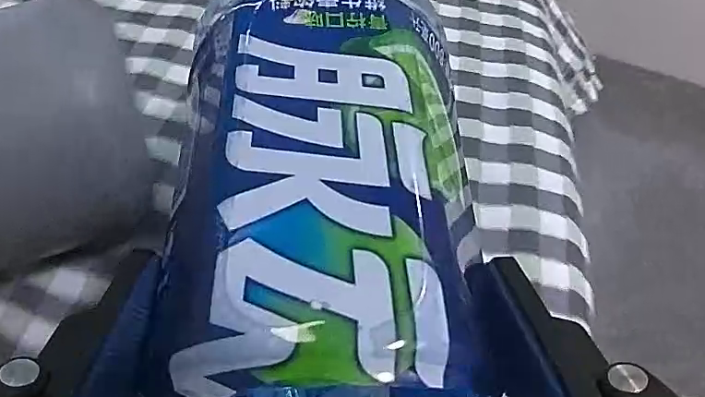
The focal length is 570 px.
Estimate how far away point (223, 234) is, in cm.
8.5
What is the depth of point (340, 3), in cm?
12.1
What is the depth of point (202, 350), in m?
0.07
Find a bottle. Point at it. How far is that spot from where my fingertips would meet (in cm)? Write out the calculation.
Where the fingertips would meet: at (330, 270), depth ≈ 12.9 cm
Bottle: at (312, 324), depth ≈ 7.3 cm
Ahead = object depth - fingertip depth = 7.3 - 12.9 = -5.6 cm
Right of the fingertips ≈ -0.3 cm
Down from the fingertips ≈ -0.8 cm
Distance = √(ahead² + right² + down²) = √((-5.6)² + (-0.3)² + (-0.8)²) = 5.7 cm
